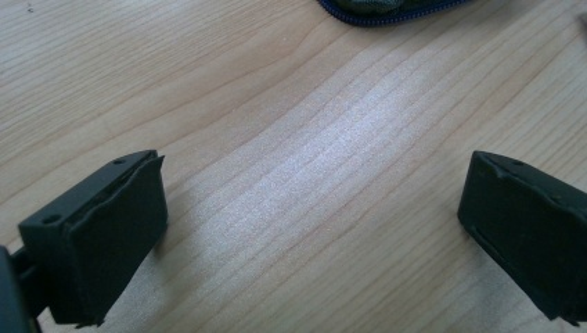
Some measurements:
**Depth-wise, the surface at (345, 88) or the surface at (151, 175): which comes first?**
surface at (151, 175)

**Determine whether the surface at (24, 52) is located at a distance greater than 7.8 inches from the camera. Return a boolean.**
False

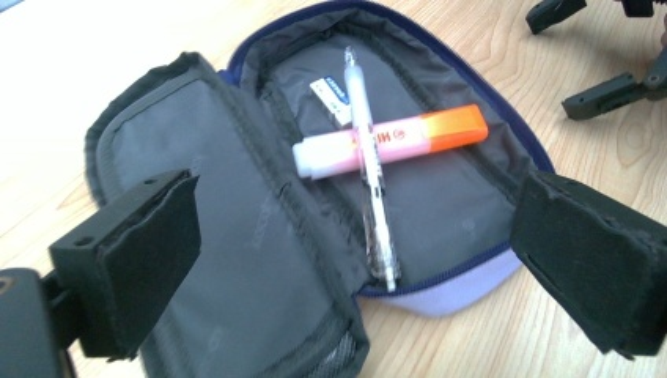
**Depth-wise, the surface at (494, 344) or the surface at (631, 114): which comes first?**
surface at (494, 344)

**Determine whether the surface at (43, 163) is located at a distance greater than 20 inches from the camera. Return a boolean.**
False

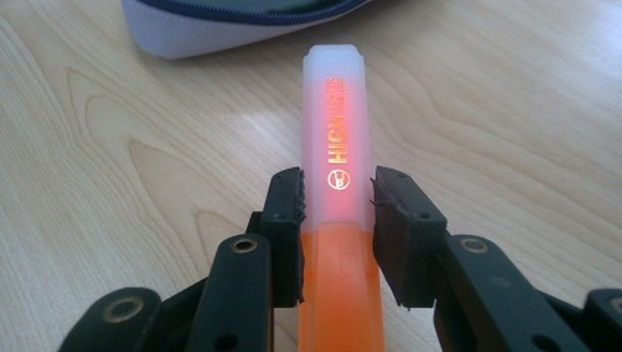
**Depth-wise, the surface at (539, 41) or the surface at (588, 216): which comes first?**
surface at (588, 216)

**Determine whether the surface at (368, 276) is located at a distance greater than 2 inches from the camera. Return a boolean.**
True

